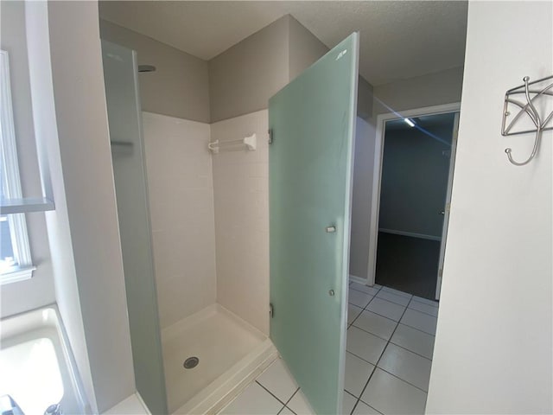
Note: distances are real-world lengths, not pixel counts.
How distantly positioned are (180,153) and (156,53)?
2.57 ft

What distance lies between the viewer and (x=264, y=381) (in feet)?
5.11

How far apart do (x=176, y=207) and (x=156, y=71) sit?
44.1 inches

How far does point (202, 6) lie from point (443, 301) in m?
2.14

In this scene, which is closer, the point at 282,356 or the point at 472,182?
the point at 472,182

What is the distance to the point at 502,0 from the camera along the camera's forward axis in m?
0.78

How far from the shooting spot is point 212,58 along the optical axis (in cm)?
207

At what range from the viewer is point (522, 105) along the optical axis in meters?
0.74

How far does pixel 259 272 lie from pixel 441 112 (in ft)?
7.83

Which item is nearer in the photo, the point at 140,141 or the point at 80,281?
the point at 80,281

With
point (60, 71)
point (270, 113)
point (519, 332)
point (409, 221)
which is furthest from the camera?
point (409, 221)

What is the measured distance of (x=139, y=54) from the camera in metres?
1.68

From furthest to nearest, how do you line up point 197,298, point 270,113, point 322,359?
point 197,298, point 270,113, point 322,359

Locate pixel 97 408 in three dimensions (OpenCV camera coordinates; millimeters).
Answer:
(-491, 550, 610)

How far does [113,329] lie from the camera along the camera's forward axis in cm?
60

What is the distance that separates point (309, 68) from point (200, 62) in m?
1.38

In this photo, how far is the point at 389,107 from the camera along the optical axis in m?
2.57

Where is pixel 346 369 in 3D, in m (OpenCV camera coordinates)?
(0.53, 1.21, 1.67)

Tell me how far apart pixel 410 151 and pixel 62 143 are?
5.98 meters

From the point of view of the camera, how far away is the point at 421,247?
4582 mm

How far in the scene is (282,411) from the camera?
135 centimetres

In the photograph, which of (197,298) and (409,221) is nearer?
(197,298)

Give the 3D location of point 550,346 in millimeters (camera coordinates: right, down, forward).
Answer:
(879, 444, 714)
